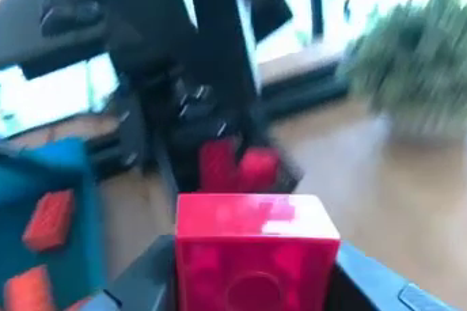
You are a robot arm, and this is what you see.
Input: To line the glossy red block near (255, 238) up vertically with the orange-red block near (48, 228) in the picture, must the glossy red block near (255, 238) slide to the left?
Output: yes
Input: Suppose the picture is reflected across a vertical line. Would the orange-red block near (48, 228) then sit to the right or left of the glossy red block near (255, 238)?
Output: right
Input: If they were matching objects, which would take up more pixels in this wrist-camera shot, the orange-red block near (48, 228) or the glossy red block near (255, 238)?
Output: the glossy red block
